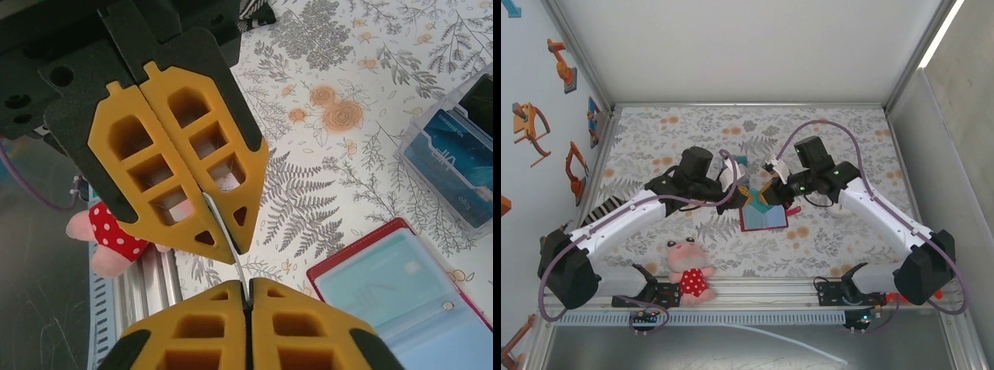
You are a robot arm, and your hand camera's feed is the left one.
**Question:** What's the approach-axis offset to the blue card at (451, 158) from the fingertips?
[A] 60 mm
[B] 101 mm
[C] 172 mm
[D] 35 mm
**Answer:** C

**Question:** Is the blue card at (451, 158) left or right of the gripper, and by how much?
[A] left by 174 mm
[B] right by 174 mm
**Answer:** B

